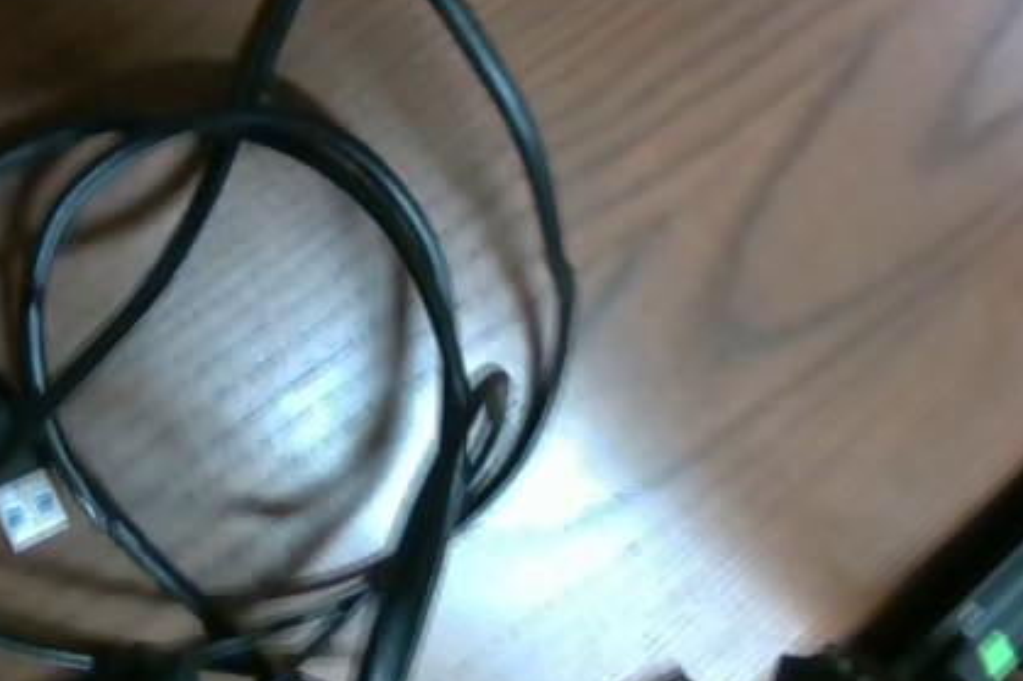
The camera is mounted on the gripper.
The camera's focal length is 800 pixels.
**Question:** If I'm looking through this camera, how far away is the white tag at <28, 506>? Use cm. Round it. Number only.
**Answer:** 17

